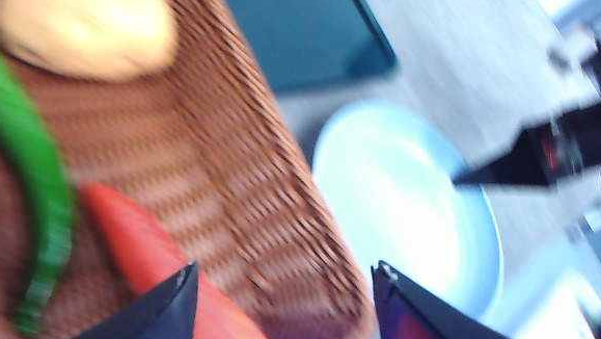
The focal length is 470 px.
left shift needed to align gripper with the yellow-brown potato? Return a boolean.
=> true
Is the plate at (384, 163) leftwards compared to the claw? Return a boolean.
=> false
gripper to the basket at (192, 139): go left or go right?
=> left
Does the TCP fall short of the yellow-brown potato after 11 cm along its heading? Return a boolean.
=> true
How far should I advance the hand so its fingertips are level with the plate? Give it in cm.
=> 28.8 cm
The basket: still ahead of the fingertips after they advance 7.5 cm in the direction they face? Return a boolean.
=> true
